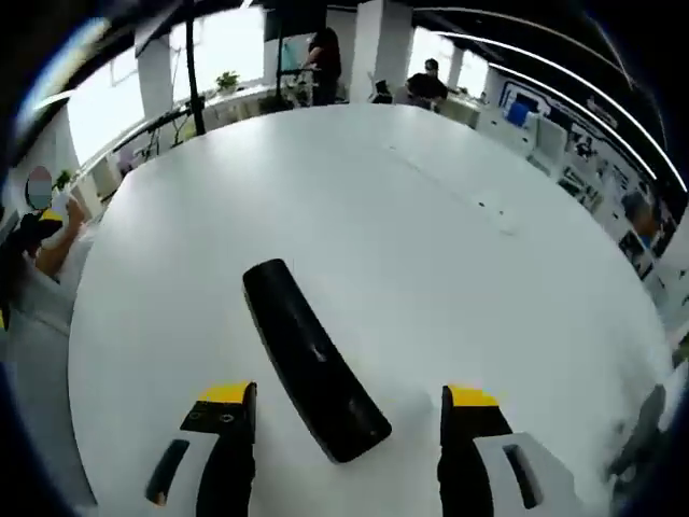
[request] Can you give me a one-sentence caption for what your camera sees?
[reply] A long, slightly curved black object lies in front of a pair of yellow-tipped gripper fingers, with people in the background.
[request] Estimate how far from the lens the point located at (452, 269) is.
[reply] 196 mm
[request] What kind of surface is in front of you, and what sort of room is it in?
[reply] It's a smooth white tabletop in a bright, office-like room with big windows.
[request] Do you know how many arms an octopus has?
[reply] Eight
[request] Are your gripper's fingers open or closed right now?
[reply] Open, spread apart
